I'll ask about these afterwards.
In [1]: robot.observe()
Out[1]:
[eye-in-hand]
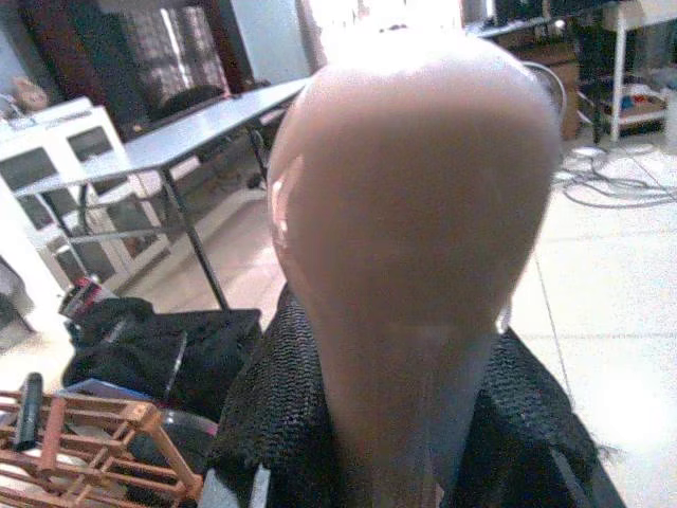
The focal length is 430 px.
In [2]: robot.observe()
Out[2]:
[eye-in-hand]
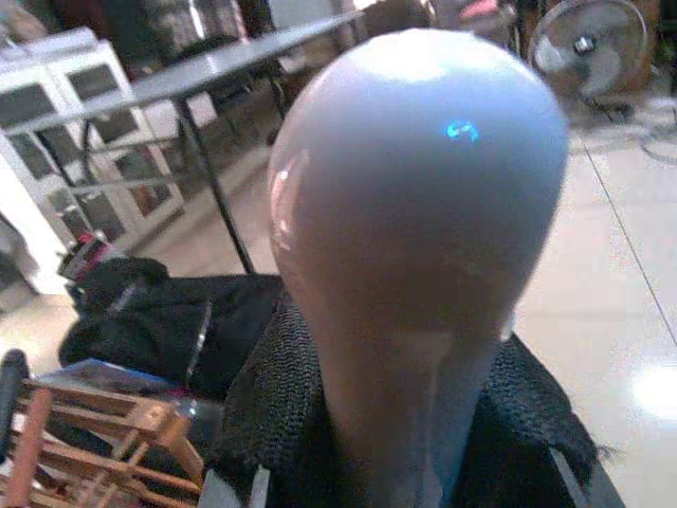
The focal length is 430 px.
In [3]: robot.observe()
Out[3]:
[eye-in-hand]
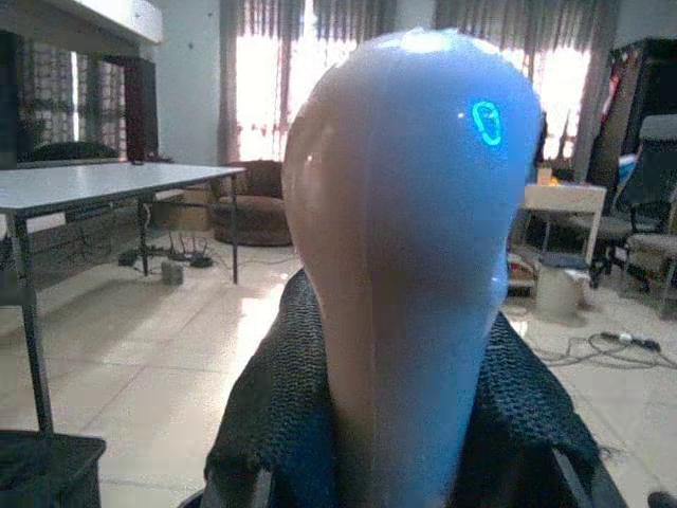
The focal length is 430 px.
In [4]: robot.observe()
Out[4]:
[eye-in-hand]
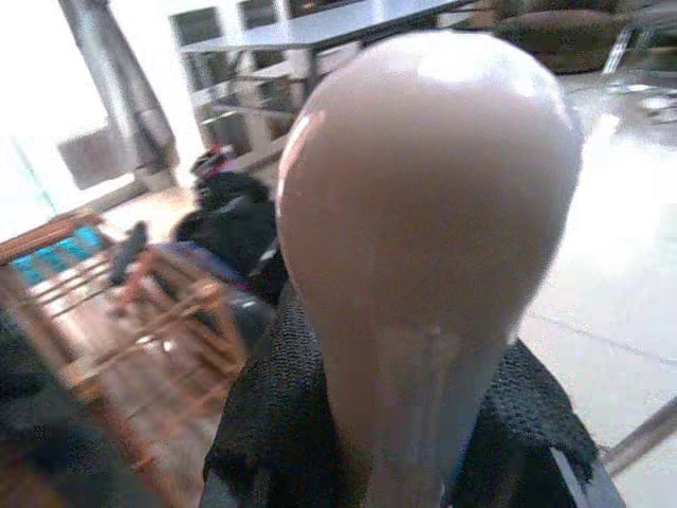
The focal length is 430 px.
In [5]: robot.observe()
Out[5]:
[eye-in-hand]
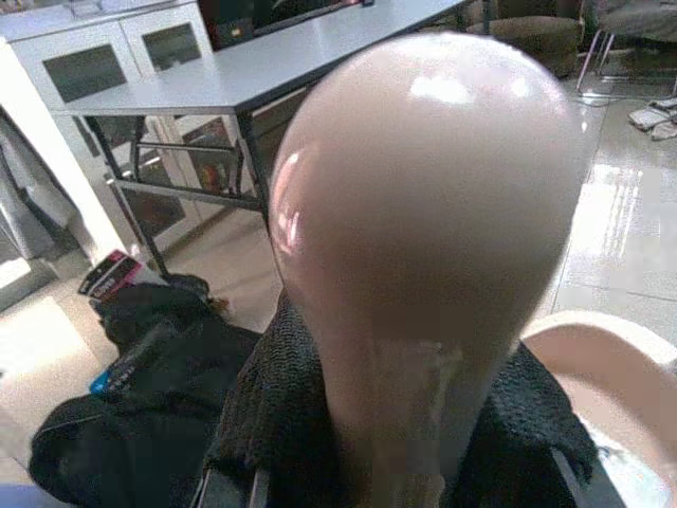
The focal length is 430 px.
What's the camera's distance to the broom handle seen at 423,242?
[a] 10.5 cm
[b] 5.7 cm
b
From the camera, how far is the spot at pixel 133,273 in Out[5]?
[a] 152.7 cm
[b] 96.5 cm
b
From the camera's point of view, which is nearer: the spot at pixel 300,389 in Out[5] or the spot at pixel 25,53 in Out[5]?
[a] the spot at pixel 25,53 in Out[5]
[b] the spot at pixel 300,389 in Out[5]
b
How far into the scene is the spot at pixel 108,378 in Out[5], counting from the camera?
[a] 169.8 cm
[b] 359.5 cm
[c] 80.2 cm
c
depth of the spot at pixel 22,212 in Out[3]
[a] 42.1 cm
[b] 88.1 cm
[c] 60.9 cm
b
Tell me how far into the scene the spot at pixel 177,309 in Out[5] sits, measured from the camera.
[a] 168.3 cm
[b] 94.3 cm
b
